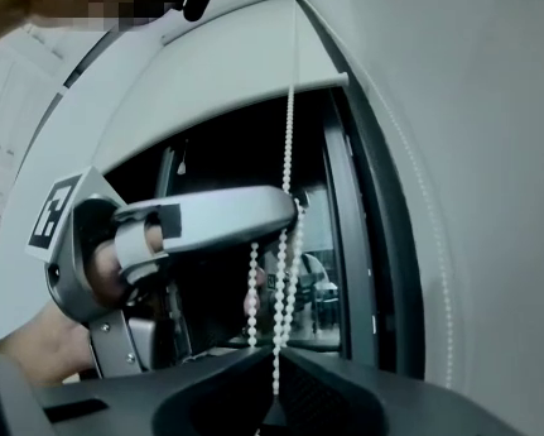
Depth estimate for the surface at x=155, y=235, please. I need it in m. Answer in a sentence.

It's about 0.090 m away.

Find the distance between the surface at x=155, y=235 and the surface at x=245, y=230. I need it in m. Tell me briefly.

Straight line: 0.047 m.

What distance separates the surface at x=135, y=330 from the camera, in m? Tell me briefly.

0.088 m or so.

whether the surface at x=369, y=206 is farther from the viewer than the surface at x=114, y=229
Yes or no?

yes

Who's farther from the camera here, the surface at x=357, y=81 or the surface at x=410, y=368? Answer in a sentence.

It would be the surface at x=357, y=81.

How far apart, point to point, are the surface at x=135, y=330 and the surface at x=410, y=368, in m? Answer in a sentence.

That's roughly 0.260 m.

